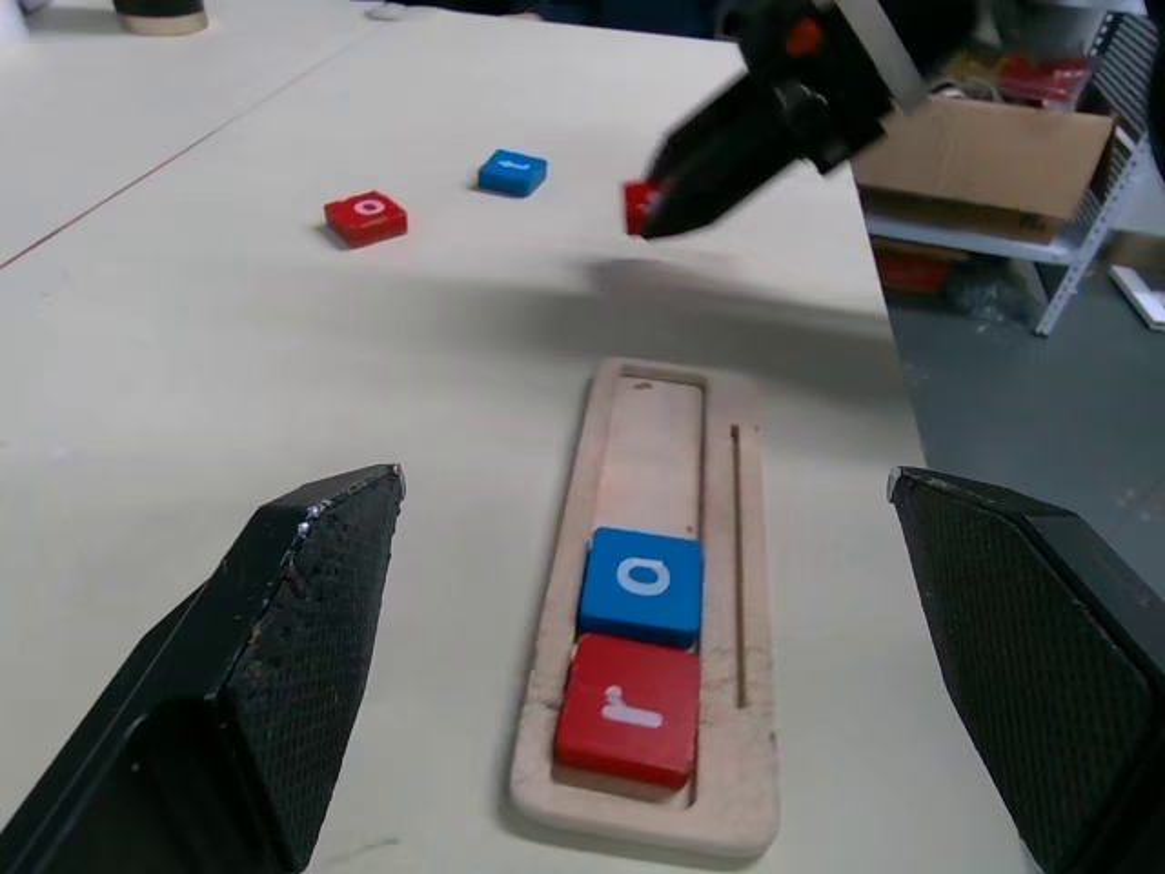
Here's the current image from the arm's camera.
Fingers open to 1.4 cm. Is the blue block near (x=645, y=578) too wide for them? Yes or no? yes
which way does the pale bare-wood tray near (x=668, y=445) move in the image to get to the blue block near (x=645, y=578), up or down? down
